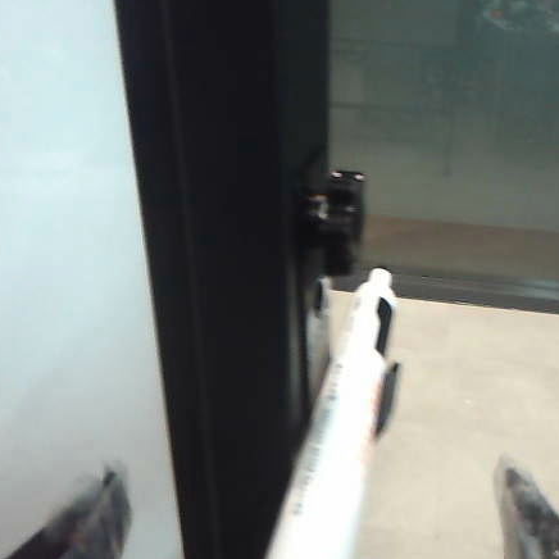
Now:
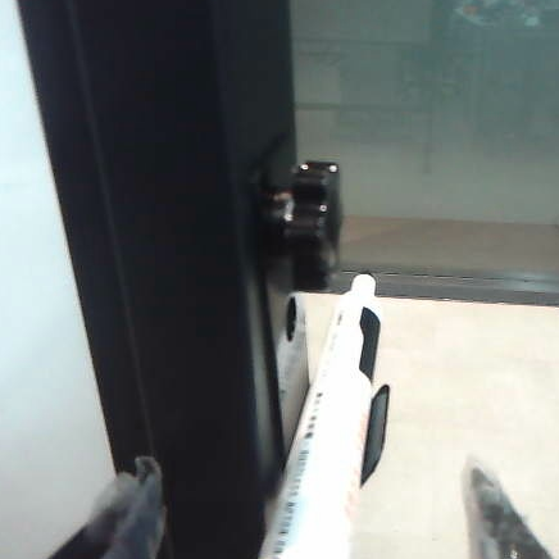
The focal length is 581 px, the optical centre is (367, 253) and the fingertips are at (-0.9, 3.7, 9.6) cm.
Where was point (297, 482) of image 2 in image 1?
[320, 433]
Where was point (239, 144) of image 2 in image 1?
[287, 154]
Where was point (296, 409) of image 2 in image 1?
[319, 377]
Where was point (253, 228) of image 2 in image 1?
[294, 223]
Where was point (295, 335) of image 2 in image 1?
[321, 316]
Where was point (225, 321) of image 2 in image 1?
[269, 295]
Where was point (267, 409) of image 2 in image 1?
[298, 371]
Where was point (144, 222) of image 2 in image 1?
[211, 213]
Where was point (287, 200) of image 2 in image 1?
[322, 202]
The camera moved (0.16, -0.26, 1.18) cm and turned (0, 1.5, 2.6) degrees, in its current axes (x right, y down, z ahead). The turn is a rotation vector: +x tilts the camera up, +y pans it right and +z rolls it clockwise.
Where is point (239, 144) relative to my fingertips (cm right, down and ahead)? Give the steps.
Same point in image 1: (287, 154)
Lens distortion: small
Corrected for the turn = (287, 154) rotated by (0, -1.5, -2.6) degrees = (267, 158)
Shift in x = 267 − 239 = 28 px
Pixels from centre = 267 − 367 = -100 px
Depth = (focal length × move right − pixels from centre × move ahead) / shift = (581 × 0.16 − (-100) × 1.18) / 28 = (92.96 − (-118)) / 28 = 210.96 / 28 = 7.5 cm
Right of the camera = (x − centre x) × depth / focal length = (239 − 367) × 7.5 / 581 = -1.7 cm
Down from the camera = (y − centre y) × depth / focal length = (144 − 253) × 7.5 / 581 = -1.4 cm
From the fingertips = (right, down, depth) − fingertips = (-1.7, -1.4, 7.5) − (-0.9, 3.7, 9.6) = (-0.8, -5.1, -2.1) cm
Between the fingers? no
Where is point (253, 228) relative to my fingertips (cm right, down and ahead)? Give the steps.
Same point in image 1: (294, 223)
Lens distortion: small
Corrected for the turn = (294, 223) rotated by (0, -1.5, -2.6) degrees = (277, 227)
Shift in x = 277 − 253 = 24 px
Pixels from centre = 277 − 367 = -90 px
Depth = (focal length × move right − pixels from centre × move ahead) / shift = (581 × 0.16 − (-90) × 1.18) / 24 = (92.96 − (-106.2)) / 24 = 199.16 / 24 = 8.3 cm
Right of the camera = (x − centre x) × depth / focal length = (253 − 367) × 8.3 / 581 = -1.6 cm
Down from the camera = (y − centre y) × depth / focal length = (228 − 253) × 8.3 / 581 = -0.4 cm
From the fingertips = (right, down, depth) − fingertips = (-1.6, -0.4, 8.3) − (-0.9, 3.7, 9.6) = (-0.7, -4.1, -1.3) cm
Between the fingers? no
